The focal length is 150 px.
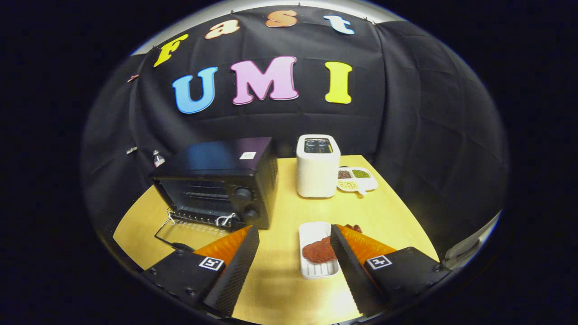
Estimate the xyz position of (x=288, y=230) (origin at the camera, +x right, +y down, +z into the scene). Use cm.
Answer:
(-1.3, 17.9, 34.0)

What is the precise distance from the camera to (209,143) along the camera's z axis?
1.401ft

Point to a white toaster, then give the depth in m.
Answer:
(317,166), 0.388 m

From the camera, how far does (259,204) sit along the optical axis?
288 mm

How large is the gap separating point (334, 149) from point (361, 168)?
0.796ft

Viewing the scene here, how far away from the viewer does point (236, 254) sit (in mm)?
84

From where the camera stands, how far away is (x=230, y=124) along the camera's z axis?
30.03 inches

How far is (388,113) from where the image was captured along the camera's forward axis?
30.62 inches

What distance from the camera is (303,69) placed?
2.067ft

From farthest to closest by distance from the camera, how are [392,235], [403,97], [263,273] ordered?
[403,97] → [392,235] → [263,273]

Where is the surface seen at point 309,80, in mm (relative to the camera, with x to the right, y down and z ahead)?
(86, -549, 668)

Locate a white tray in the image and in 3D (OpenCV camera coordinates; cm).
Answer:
[312,233], at (4.1, 16.5, 29.9)

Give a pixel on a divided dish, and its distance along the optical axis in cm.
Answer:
(359, 180), 48.5 cm

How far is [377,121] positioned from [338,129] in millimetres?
299

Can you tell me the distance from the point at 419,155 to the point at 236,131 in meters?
1.12

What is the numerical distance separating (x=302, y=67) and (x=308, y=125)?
39.8 cm

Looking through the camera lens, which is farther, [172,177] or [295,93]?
[295,93]

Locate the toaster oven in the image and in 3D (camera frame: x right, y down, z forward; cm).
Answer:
(221, 180), at (-13.4, 2.5, 25.1)

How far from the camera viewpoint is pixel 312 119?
788 millimetres

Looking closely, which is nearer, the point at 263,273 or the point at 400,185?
the point at 263,273

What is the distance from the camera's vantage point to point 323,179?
16.02 inches

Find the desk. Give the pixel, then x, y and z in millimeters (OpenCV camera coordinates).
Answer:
(397, 216), at (299, 160, 327)
